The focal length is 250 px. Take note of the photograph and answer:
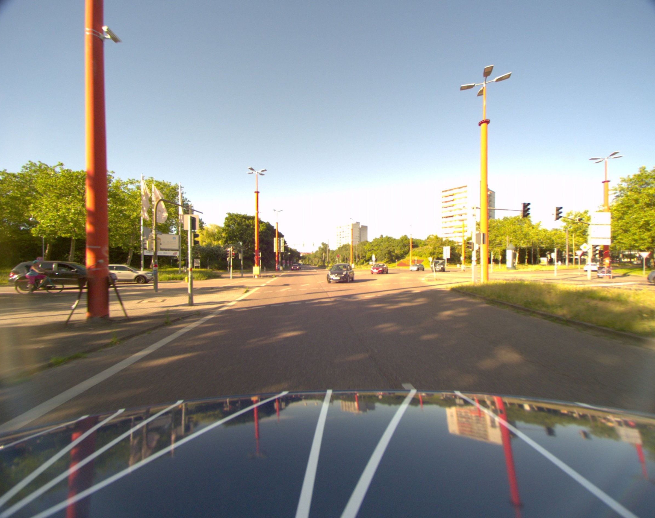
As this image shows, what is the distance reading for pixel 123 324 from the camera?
724 centimetres

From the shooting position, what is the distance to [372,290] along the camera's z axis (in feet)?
45.5

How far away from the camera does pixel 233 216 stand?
62288 millimetres

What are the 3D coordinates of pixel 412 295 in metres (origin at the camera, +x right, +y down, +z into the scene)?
(3.95, 1.70, 11.55)

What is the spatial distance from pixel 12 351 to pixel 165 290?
11290mm

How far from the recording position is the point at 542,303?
7440mm

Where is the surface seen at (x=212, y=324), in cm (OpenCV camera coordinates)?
(-338, 190, 727)

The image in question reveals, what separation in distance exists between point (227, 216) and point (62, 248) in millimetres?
29555

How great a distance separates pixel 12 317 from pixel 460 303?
49.5 ft

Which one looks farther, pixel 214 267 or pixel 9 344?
pixel 214 267

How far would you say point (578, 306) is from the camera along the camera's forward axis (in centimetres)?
658

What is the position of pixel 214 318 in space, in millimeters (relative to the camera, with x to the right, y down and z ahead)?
(-3697, 1931, 8119)

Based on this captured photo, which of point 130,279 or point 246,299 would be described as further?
point 130,279

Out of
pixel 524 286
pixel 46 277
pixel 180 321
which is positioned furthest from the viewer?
pixel 46 277

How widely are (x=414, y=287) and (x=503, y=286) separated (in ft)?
16.4

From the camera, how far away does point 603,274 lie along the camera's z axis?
25.3 meters

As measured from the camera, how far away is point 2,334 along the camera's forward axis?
6.25m

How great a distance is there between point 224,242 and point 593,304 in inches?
2565

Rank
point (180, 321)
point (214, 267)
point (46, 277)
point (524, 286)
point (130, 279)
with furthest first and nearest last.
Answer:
1. point (214, 267)
2. point (130, 279)
3. point (46, 277)
4. point (524, 286)
5. point (180, 321)

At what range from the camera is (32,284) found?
497 inches

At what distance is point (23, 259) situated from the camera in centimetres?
4279

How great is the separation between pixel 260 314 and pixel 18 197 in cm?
4230
